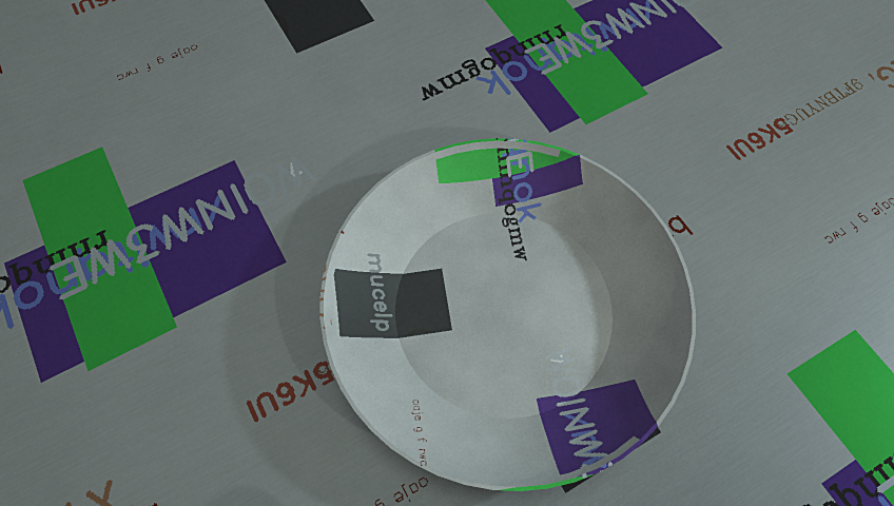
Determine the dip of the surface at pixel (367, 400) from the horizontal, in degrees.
37
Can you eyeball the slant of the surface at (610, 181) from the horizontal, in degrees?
44
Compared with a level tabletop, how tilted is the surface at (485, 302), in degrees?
0
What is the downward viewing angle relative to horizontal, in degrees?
65
